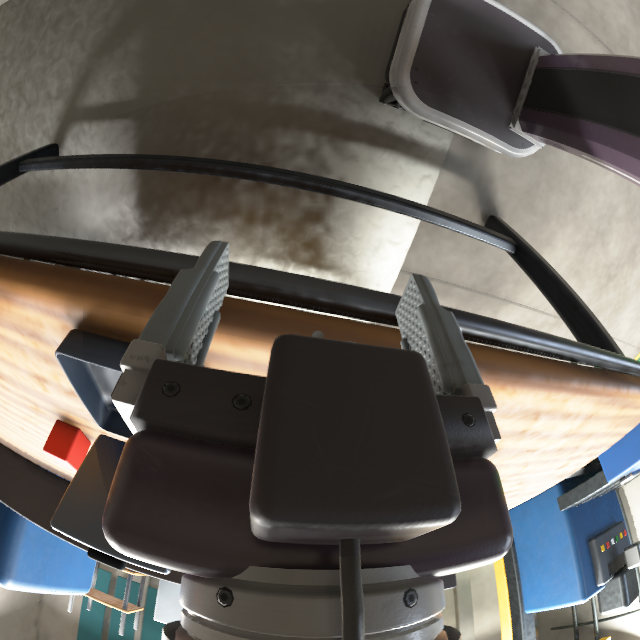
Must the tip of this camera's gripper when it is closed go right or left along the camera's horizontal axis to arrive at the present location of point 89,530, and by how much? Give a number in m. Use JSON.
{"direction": "left", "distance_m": 0.185}

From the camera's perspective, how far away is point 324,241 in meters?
1.052

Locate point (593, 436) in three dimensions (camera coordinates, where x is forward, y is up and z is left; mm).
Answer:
(340, -201, -472)

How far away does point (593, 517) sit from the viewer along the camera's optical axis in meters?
1.994

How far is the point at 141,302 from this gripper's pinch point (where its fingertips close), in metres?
0.131

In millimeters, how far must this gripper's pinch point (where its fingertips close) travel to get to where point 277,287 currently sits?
67

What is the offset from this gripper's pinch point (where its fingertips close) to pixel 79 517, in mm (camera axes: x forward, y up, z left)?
(-2, -185, 198)

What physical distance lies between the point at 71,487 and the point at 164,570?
114 millimetres

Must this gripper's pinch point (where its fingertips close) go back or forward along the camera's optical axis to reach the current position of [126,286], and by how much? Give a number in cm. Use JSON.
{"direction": "forward", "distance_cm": 3.6}

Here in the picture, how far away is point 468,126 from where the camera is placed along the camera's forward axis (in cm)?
56.6

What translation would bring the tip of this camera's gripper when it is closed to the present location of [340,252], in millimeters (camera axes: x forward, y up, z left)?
(923, 224, -76)

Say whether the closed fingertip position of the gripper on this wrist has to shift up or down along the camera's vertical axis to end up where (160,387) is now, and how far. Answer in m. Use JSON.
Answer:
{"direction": "down", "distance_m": 0.038}

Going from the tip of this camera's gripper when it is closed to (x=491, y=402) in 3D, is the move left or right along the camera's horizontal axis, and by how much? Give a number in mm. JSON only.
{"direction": "right", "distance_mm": 61}

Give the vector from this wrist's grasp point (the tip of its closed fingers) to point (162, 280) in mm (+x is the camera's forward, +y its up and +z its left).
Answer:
(57, 9, 123)

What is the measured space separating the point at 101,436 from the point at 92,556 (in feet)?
0.418

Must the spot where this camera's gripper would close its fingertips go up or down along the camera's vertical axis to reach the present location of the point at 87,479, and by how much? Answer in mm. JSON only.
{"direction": "down", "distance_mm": 166}

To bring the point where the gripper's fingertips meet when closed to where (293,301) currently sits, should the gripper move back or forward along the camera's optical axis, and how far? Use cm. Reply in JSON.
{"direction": "forward", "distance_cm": 6.7}

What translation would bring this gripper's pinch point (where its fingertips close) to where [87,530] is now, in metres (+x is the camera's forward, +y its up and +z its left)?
(-0.008, -0.191, 0.186)

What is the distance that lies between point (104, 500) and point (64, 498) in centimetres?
4.1

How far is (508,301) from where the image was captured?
119.8 cm
